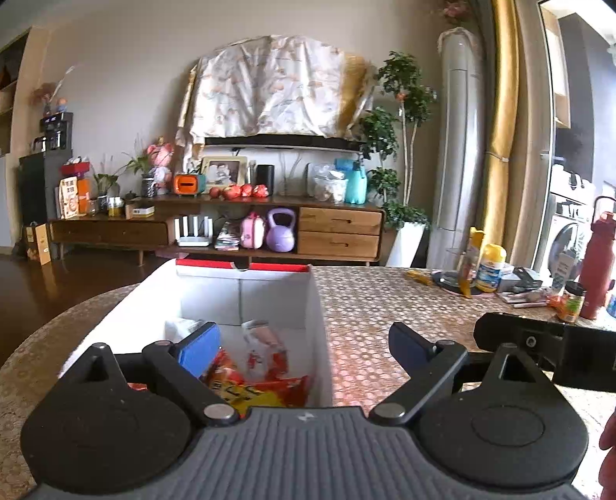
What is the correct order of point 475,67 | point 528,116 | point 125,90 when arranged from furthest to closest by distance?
1. point 125,90
2. point 475,67
3. point 528,116

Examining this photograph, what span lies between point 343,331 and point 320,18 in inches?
78.83

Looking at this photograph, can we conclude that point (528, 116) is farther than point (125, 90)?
No

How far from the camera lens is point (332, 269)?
2.243 ft

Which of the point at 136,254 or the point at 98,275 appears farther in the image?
the point at 136,254

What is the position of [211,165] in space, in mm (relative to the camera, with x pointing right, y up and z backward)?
(-658, 585, -1871)

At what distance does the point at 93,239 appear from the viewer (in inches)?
64.99

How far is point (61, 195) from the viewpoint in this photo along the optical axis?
1.549m

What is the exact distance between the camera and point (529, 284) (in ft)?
1.855

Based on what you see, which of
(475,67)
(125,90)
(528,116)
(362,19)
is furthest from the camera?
(125,90)

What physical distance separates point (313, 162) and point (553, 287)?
162.9 cm

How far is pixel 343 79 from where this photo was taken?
163.0cm

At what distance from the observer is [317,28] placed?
1539mm

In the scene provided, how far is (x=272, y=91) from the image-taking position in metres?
1.605

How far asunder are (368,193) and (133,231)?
1551mm

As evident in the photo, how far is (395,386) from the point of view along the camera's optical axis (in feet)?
1.049

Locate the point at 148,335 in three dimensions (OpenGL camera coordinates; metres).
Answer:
(-0.195, -0.103, -0.307)

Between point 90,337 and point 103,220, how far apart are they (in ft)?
6.143

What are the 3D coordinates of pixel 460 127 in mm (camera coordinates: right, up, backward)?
(913, 737, -1468)

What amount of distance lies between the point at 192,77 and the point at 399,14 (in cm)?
149.8

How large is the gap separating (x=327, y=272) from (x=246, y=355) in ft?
1.128

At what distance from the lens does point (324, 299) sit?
53.9 centimetres
